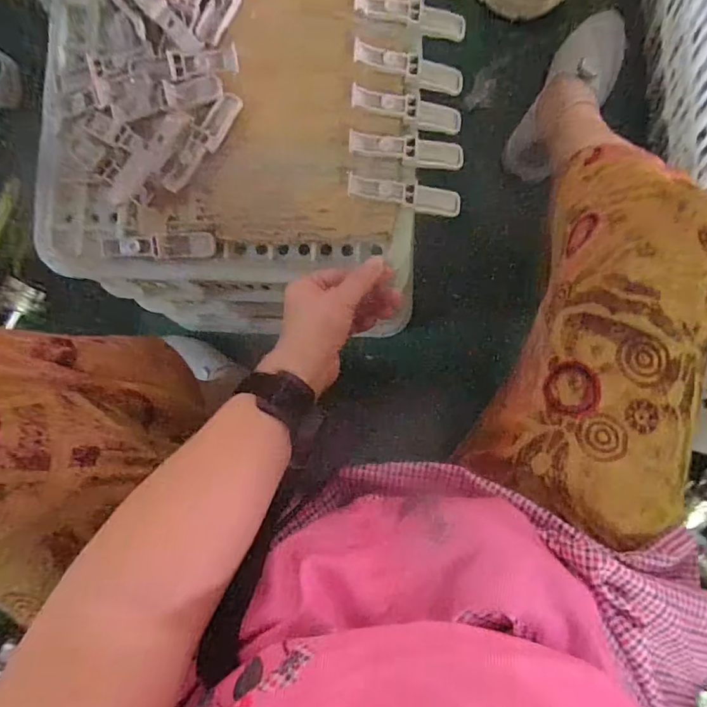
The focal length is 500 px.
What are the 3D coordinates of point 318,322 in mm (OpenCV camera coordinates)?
(-26, -23, 392)

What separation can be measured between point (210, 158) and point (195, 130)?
0.025 meters

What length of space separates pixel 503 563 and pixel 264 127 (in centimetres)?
40.6

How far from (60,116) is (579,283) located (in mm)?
478

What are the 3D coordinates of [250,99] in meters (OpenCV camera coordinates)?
(-0.090, -0.222, 0.463)

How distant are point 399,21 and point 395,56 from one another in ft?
0.108

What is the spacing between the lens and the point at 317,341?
38.6cm

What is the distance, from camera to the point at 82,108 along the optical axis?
1.576 ft

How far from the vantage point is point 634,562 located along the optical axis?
0.318m

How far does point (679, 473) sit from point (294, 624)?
28.2 centimetres

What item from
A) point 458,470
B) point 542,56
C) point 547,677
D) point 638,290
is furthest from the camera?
point 542,56

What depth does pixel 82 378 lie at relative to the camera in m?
0.374

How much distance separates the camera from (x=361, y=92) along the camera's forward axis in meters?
0.436

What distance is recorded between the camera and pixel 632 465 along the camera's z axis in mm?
337

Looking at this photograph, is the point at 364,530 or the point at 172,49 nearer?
the point at 364,530

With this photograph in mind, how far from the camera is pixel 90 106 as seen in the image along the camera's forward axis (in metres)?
0.477

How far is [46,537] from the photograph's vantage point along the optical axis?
31.0 centimetres

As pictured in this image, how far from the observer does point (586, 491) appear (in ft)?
1.129

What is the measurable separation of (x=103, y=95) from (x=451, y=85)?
12.24 inches

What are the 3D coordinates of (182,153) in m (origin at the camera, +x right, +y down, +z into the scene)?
(-0.145, -0.170, 0.450)

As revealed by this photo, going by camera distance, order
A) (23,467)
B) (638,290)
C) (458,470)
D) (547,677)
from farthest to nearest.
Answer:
(458,470) > (638,290) > (23,467) > (547,677)

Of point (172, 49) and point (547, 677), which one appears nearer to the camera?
point (547, 677)
